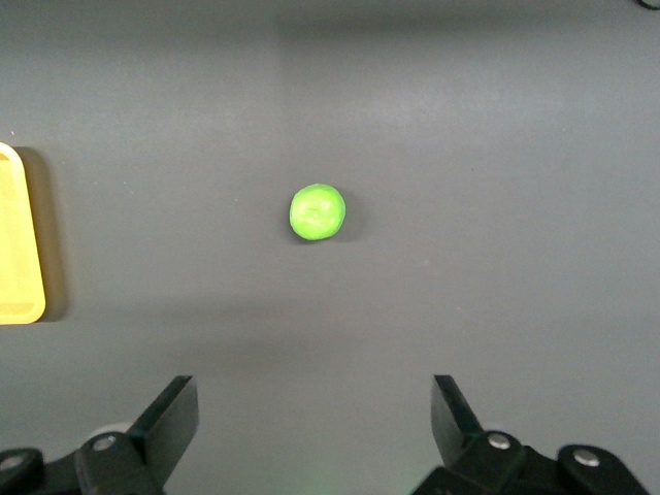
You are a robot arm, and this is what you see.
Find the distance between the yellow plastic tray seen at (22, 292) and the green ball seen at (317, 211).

about 47.9 cm

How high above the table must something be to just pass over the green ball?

about 5.9 cm

